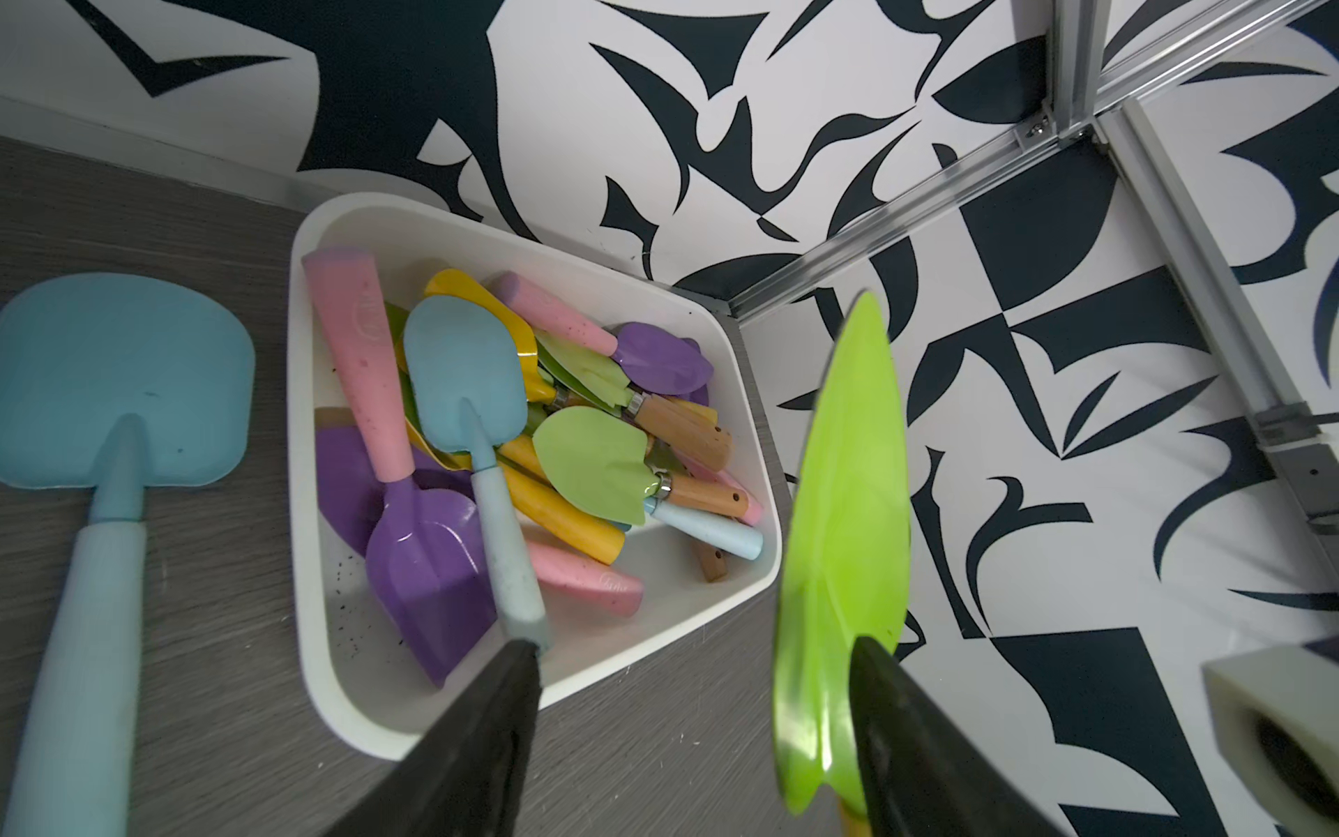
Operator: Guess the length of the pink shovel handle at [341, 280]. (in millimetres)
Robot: approx. 103 millimetres
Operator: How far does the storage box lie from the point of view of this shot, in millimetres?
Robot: approx. 265 millimetres
